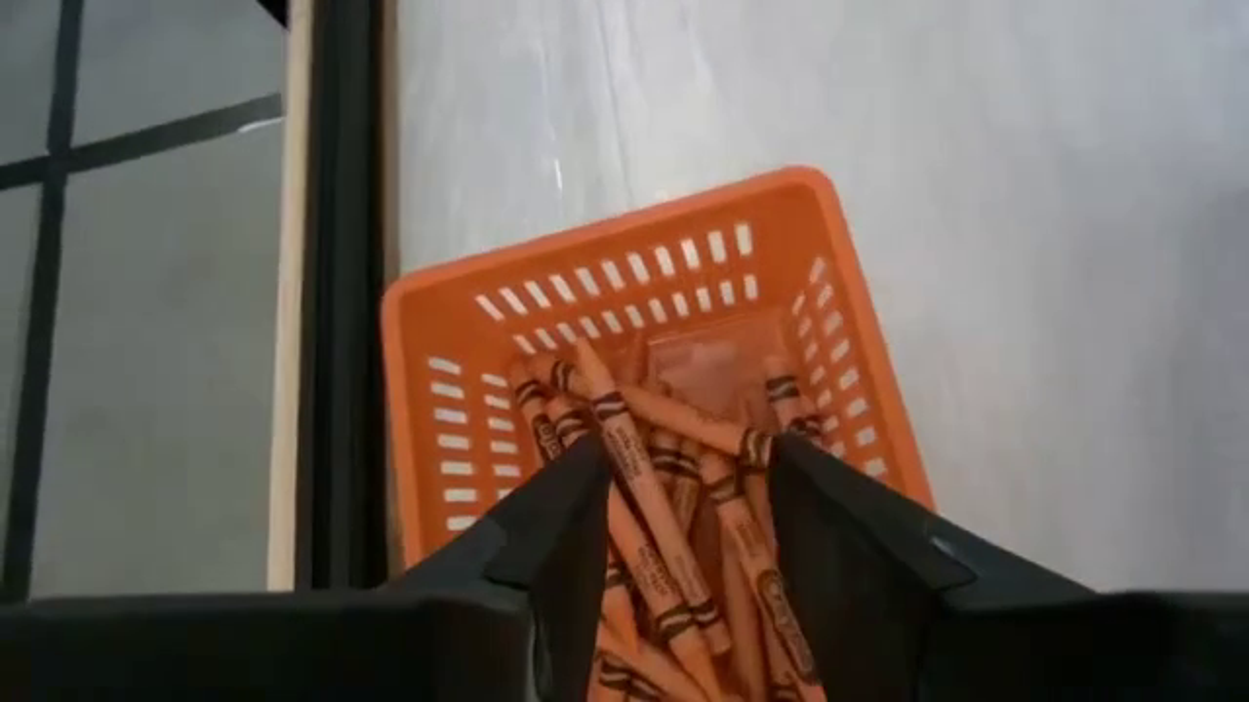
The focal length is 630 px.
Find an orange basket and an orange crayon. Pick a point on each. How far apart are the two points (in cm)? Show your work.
Orange basket: at (726, 264), depth: about 17.3 cm
Orange crayon: at (621, 439), depth: about 18.1 cm
Difference in the image plane: about 5.7 cm
Depth difference = 18.1 - 17.3 = 0.8 cm
Total distance = sqrt(difference in the image plane^2 + depth difference^2) = sqrt(5.7^2 + 0.8^2) = 5.8 cm
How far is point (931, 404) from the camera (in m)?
0.183
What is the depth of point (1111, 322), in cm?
17.6
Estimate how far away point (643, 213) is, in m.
0.154
